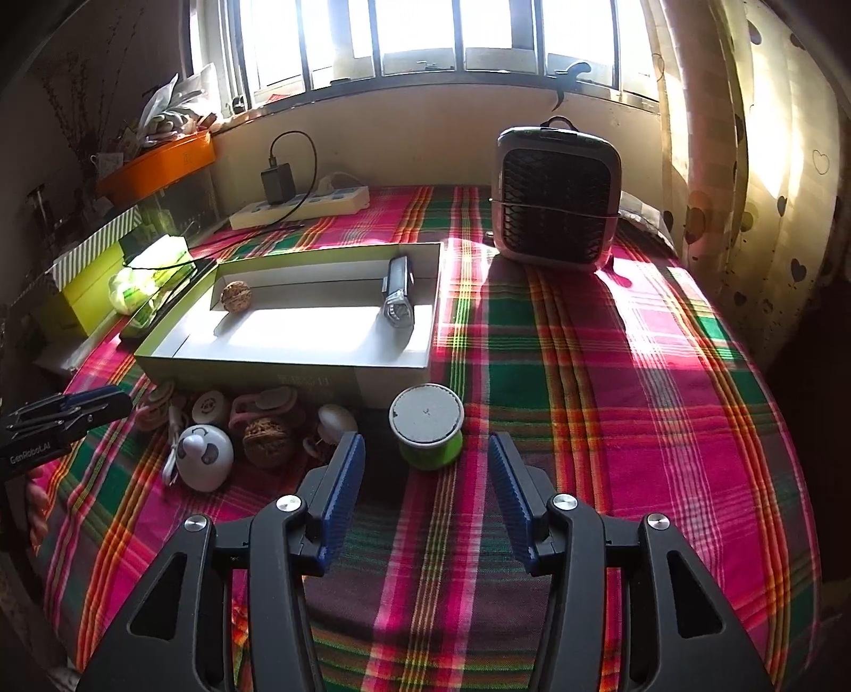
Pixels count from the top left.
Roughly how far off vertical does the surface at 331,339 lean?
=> 87°.
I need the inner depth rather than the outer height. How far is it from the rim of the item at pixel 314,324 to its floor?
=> 4 centimeters.
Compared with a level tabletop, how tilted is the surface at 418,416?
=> 4°.
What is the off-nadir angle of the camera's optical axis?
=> 48°.
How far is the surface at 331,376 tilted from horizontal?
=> 86°.
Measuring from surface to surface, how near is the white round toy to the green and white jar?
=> 9 centimeters.
